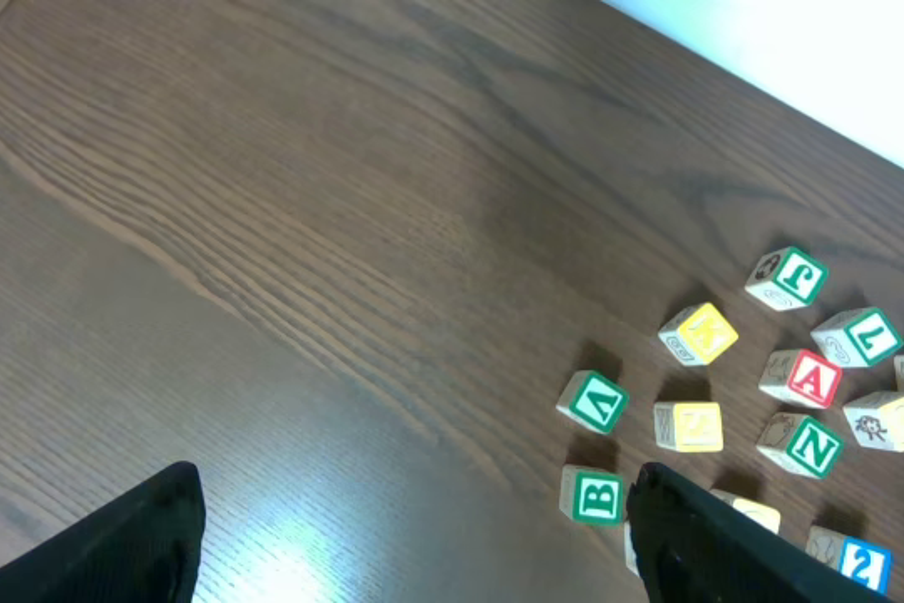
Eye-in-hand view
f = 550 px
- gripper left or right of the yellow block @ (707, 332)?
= left
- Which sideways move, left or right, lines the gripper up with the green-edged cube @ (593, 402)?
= right
